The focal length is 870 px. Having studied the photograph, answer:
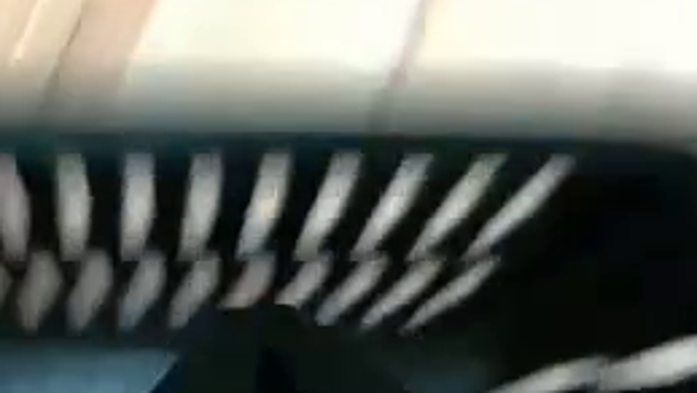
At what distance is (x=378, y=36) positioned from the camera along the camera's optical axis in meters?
0.152

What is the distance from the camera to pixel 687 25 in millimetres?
175

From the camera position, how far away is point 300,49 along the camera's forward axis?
0.146m

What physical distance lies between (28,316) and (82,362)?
1.1cm

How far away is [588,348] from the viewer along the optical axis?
12.0 cm

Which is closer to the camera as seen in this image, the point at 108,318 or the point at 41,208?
the point at 41,208

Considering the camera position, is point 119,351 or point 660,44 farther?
point 660,44

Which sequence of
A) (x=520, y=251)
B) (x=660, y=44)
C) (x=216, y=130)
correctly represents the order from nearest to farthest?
(x=216, y=130) → (x=520, y=251) → (x=660, y=44)

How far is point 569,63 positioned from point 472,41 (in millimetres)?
18

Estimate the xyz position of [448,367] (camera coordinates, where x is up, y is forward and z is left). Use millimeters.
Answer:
(-27, 141, -14)

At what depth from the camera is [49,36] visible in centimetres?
13.2

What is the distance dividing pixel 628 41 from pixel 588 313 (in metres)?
0.068

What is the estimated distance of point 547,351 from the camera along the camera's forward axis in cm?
12.9

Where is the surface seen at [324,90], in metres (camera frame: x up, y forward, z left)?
(0.018, 0.146, 0.005)

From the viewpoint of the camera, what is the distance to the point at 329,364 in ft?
0.289

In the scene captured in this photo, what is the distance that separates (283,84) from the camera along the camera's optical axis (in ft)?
0.471

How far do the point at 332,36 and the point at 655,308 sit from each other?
0.068 metres
